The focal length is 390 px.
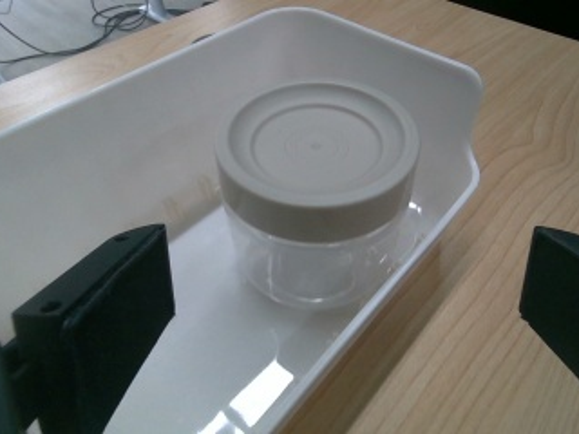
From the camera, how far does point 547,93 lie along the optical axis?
1.045ft

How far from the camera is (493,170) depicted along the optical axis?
0.856 feet

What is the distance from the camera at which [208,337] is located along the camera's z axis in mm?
197

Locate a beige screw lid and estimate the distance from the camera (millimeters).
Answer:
[319, 181], 135 millimeters

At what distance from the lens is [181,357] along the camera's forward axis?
7.54 inches

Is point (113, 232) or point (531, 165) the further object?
point (531, 165)

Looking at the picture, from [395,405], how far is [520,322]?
0.078 meters

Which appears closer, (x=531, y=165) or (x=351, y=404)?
(x=351, y=404)

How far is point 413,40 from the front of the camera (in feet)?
1.264

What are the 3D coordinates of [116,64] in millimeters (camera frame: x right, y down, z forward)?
(-160, -142, 374)

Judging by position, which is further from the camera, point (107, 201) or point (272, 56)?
point (272, 56)

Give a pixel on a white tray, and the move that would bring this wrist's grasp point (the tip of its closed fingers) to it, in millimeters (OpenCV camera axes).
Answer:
[93,163], offset (-107, -32, 74)

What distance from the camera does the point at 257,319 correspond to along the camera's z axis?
20.1 cm

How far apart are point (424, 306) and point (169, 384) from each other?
0.427 ft

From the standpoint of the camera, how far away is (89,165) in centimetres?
18.6

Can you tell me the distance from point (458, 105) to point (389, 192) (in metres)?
0.086

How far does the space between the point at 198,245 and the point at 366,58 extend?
0.455 ft

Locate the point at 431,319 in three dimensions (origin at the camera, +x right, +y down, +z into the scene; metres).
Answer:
(0.072, 0.052, 0.195)

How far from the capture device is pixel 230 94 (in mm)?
221
